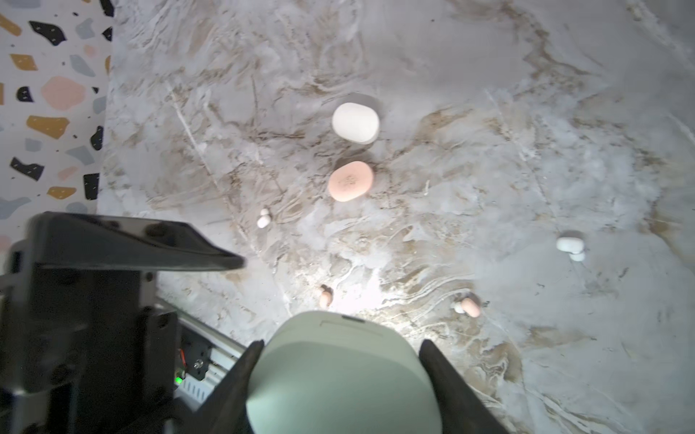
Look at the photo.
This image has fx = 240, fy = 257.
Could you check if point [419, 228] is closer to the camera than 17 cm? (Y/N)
N

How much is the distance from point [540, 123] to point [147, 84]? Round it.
About 61 cm.

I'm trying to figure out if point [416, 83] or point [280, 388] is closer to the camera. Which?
I'd say point [280, 388].

